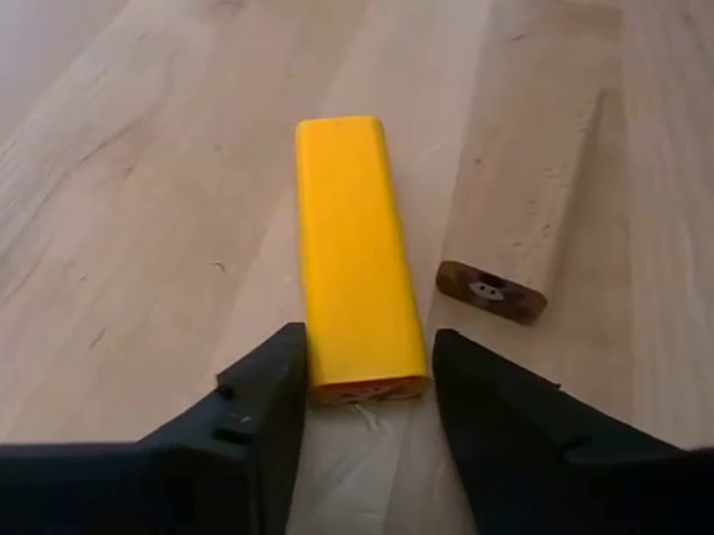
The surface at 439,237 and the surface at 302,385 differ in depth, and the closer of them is the surface at 302,385.
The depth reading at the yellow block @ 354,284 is 10.6 centimetres.
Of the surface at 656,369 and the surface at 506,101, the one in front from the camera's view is the surface at 656,369.
